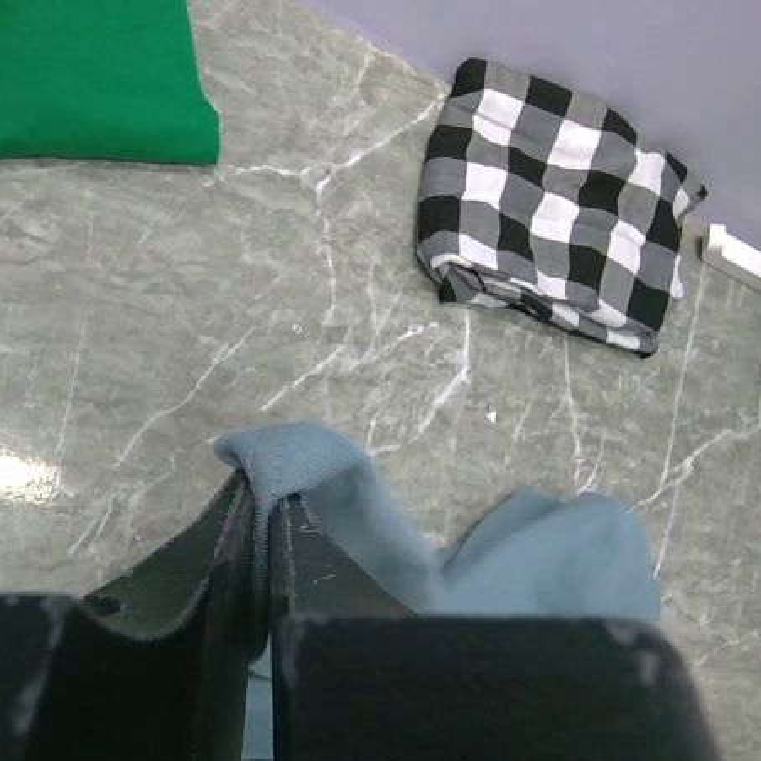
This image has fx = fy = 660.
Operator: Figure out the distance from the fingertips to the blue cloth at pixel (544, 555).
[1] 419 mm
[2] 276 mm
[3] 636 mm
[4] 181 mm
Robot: 1
